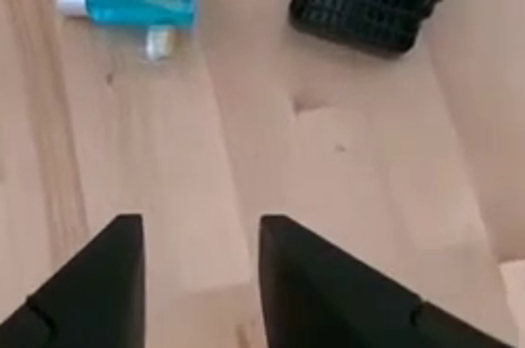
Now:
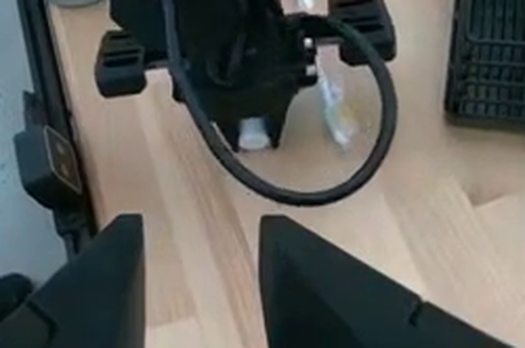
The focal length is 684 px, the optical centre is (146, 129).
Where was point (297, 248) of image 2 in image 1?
on the gripper
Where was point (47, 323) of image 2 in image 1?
on the gripper
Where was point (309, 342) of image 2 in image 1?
on the gripper
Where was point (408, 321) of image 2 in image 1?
on the gripper
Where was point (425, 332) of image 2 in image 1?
on the gripper
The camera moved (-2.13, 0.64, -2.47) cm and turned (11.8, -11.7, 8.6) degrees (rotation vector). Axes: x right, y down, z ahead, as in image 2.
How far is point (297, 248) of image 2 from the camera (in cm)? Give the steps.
In image 1: it moves with the camera, so can't triangulate
Estimated depth ≈ 9.1 cm
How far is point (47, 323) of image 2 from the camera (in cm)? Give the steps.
In image 1: it moves with the camera, so can't triangulate
Estimated depth ≈ 6.9 cm
